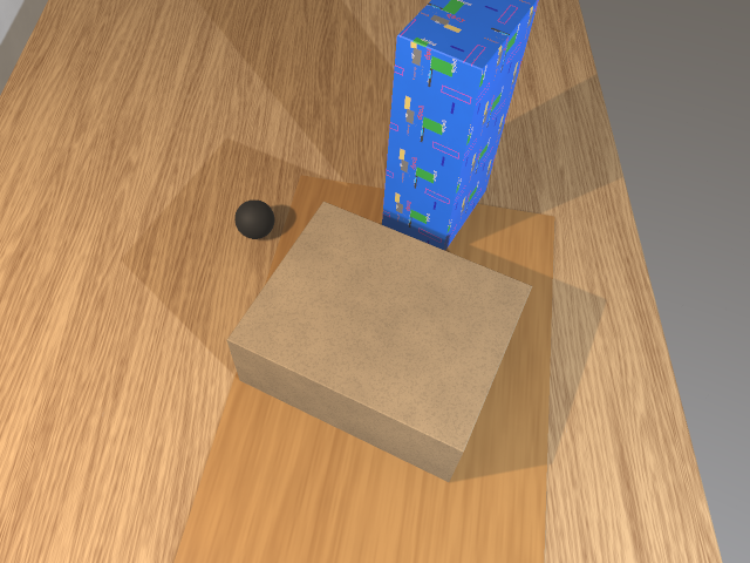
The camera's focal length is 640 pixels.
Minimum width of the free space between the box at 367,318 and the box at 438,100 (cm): 4.9
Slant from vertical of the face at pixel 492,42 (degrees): 89
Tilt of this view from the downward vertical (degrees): 33
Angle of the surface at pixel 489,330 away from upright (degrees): 90
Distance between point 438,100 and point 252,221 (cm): 22.7
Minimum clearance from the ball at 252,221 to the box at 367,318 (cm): 5.5
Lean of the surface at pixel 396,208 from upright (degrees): 0
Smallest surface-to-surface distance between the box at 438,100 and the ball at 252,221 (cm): 11.0
